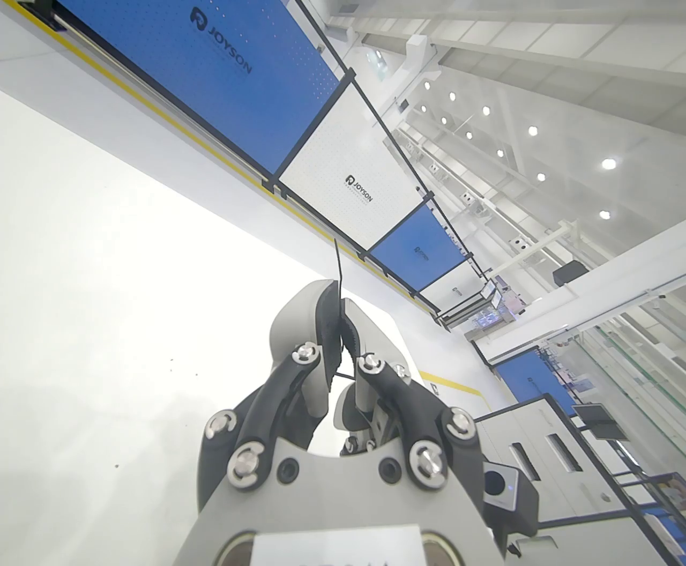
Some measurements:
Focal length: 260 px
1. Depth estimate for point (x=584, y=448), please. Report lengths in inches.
30.3 in
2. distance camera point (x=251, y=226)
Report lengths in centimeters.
164.5 cm
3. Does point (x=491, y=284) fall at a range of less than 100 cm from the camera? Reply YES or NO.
NO
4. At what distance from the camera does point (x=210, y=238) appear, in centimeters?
39.4 cm
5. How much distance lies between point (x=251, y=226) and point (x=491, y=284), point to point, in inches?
118.4 in
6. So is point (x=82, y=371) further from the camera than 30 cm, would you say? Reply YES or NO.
NO
